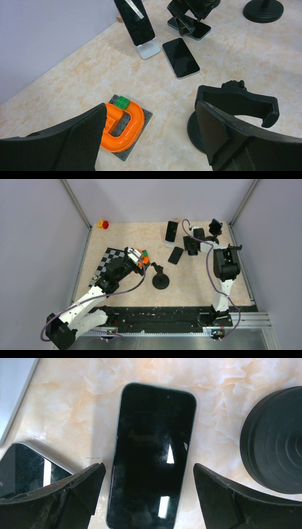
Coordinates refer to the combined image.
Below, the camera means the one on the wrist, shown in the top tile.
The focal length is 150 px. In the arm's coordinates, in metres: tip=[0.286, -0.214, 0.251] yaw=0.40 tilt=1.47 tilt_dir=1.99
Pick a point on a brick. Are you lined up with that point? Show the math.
Brick: at (123, 101)
Spot straight below the gripper: (175, 152)
Gap right in the image ≈ -0.121 m
Gap up in the image ≈ 0.120 m
Image right, in the arm's axes = (cos(yaw), sin(yaw)) = (cos(0.40), sin(0.40)) = (0.921, 0.389)
Image up, in the arm's axes = (-sin(yaw), cos(yaw)) = (-0.389, 0.921)
Move = gap right · image right + gap up · image up = -0.121 · (0.921, 0.389) + 0.120 · (-0.389, 0.921) = (-0.158, 0.063) m
Goal = tip + move = (0.286, -0.214) + (-0.158, 0.063) = (0.128, -0.151) m
Distance to move = √((-0.158)² + 0.063²) = 0.170 m
Lined up (within 0.02 m)? 0.170 ≥ 0.02, so no
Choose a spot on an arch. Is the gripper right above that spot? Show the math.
Arch: at (136, 120)
Spot straight below the gripper: (175, 152)
Gap right in the image ≈ -0.086 m
Gap up in the image ≈ 0.070 m
Image right, in the arm's axes = (cos(yaw), sin(yaw)) = (cos(0.40), sin(0.40)) = (0.921, 0.389)
Image up, in the arm's axes = (-sin(yaw), cos(yaw)) = (-0.389, 0.921)
Move = gap right · image right + gap up · image up = -0.086 · (0.921, 0.389) + 0.070 · (-0.389, 0.921) = (-0.106, 0.031) m
Goal = tip + move = (0.286, -0.214) + (-0.106, 0.031) = (0.180, -0.183) m
Distance to move = √((-0.106)² + 0.031²) = 0.110 m
Lined up (within 0.02 m)? 0.110 ≥ 0.02, so no
